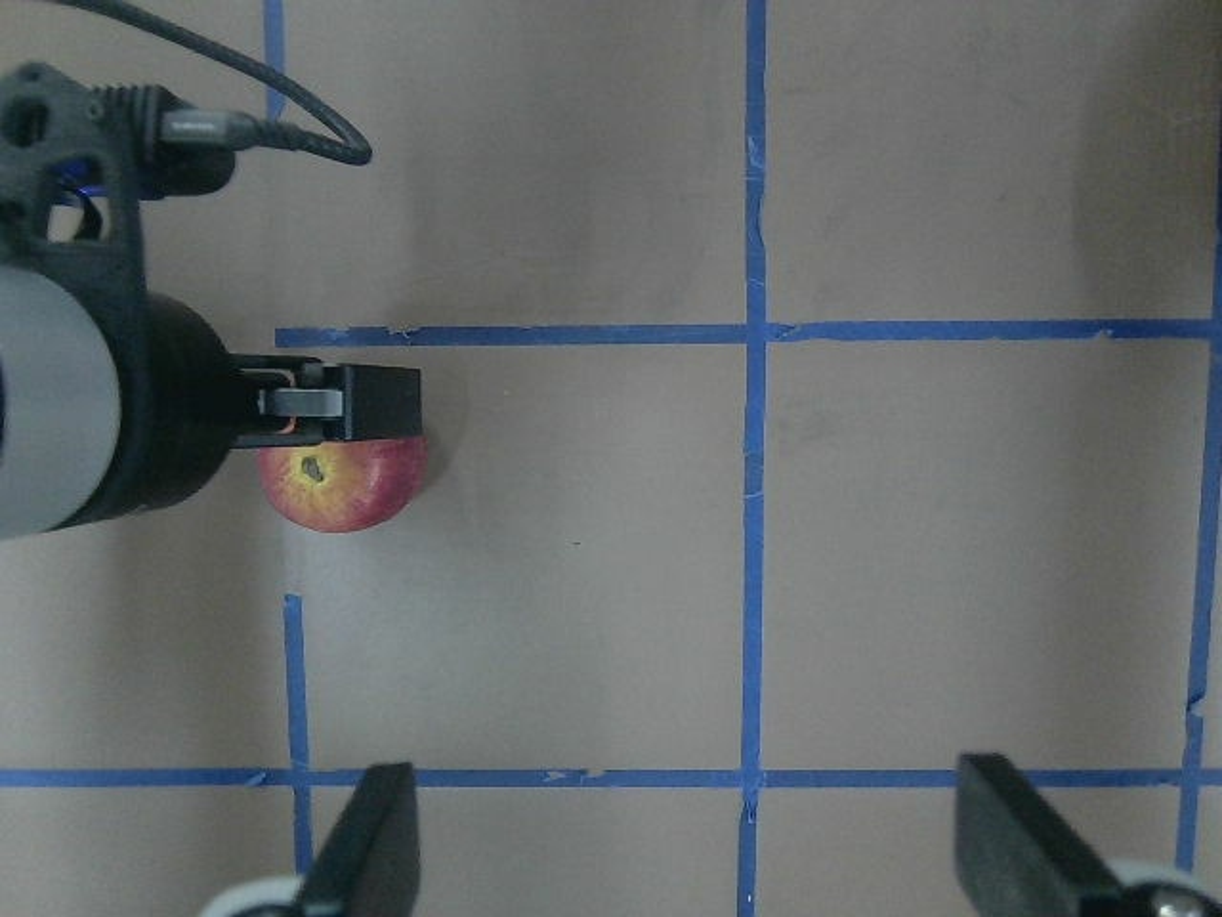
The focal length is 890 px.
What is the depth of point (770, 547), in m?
0.471
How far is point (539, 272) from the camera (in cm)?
45.8
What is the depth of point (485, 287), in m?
0.459
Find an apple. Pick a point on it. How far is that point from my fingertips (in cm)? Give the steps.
Where the fingertips would meet: pixel (680, 778), depth ≈ 16.0 cm
Apple: pixel (329, 486), depth ≈ 40.6 cm
Ahead = object depth − fingertip depth = 40.6 − 16.0 = 24.6 cm
Right of the fingertips ≈ -14.2 cm
Down from the fingertips ≈ -4.5 cm
Distance = √(ahead² + right² + down²) = √(24.6² + (-14.2)² + (-4.5)²) = 28.8 cm
